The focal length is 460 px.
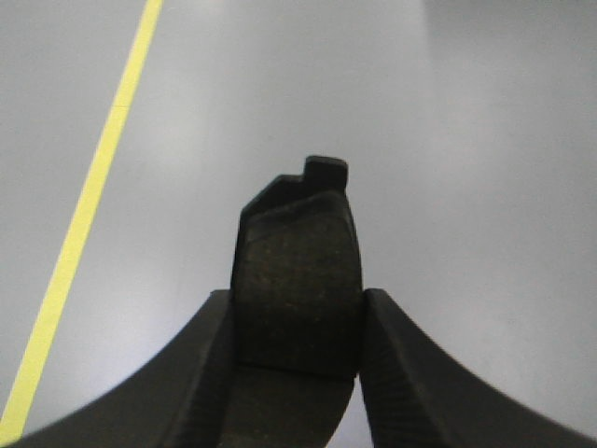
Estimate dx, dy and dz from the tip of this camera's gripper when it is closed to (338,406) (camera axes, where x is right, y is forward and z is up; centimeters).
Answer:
(1.1, 0.6, -2.4)

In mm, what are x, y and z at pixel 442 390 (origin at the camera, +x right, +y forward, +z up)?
(23, 74, -29)

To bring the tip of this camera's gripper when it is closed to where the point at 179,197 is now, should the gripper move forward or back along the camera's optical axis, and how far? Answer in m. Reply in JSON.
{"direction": "forward", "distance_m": 0.986}

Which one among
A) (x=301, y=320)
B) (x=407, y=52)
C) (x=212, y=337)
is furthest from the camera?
(x=407, y=52)

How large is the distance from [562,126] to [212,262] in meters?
1.128

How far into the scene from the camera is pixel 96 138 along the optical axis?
1.424 m

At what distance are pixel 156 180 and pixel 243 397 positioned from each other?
1.199 meters

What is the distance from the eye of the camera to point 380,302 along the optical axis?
110mm

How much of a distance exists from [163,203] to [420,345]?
106.4cm

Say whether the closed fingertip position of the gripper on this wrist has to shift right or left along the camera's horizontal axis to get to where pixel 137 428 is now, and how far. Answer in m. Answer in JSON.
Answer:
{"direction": "left", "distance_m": 0.021}

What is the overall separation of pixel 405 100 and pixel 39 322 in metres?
1.191

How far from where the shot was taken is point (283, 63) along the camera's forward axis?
1589 mm

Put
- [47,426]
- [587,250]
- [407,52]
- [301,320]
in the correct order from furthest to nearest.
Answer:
[407,52] → [587,250] → [47,426] → [301,320]

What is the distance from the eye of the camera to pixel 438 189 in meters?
1.318

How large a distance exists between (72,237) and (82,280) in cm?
11.5

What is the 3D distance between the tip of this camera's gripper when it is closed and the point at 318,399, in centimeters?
2.3

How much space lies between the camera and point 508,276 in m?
1.171

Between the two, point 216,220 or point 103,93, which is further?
point 103,93

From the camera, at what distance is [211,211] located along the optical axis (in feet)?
4.235

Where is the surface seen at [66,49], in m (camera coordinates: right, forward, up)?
(-0.820, 1.656, 0.568)

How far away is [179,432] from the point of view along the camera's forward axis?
2.42 inches

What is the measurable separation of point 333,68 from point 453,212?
2.147ft

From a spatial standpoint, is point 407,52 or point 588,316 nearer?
point 588,316

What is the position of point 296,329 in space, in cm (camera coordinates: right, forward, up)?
(0.0, 11.6, -3.0)

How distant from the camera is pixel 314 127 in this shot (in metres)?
1.444

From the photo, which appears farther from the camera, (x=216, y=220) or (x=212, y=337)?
(x=216, y=220)

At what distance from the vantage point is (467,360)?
106.3cm
